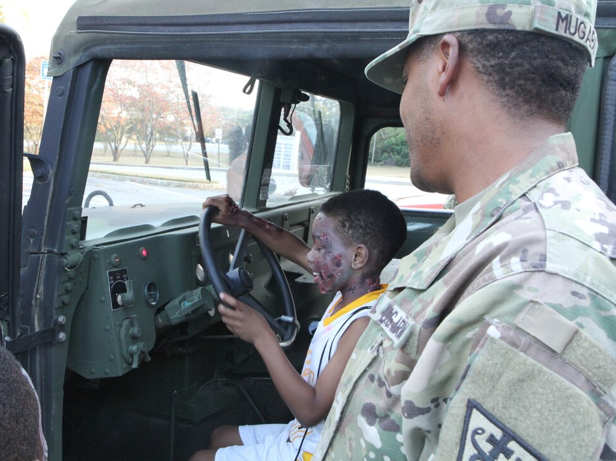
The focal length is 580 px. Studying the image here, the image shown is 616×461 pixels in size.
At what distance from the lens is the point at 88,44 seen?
5.87 feet

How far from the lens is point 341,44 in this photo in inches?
58.3

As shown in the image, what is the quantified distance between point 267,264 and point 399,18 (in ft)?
5.82

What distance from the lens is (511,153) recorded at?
3.06 ft

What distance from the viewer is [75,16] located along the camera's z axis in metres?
1.80

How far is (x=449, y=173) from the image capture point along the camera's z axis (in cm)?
102

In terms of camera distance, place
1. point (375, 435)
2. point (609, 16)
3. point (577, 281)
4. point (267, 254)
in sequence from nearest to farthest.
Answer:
point (577, 281) < point (375, 435) < point (609, 16) < point (267, 254)

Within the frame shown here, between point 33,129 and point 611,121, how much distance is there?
1.89 meters

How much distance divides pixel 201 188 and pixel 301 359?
3.25ft

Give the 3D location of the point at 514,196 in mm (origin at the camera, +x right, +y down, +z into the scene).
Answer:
(312, -52, 885)

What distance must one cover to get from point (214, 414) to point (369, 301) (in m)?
1.27

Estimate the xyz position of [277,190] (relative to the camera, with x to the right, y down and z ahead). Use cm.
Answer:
(-18, -23, 336)

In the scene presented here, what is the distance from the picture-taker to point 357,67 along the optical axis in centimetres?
305

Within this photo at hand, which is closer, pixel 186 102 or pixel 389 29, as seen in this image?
pixel 389 29

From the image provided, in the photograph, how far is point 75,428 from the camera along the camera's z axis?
2512 millimetres

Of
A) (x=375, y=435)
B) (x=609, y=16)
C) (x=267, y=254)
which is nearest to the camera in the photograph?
(x=375, y=435)

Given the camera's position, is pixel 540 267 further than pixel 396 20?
No

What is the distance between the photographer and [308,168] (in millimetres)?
3758

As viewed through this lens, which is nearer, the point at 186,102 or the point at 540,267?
the point at 540,267

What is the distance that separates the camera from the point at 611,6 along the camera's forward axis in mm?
1242

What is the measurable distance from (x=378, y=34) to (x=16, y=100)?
952 millimetres

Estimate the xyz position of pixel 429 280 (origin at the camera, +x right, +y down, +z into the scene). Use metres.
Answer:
(0.19, 0.08, 0.89)

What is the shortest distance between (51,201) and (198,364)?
1183 millimetres
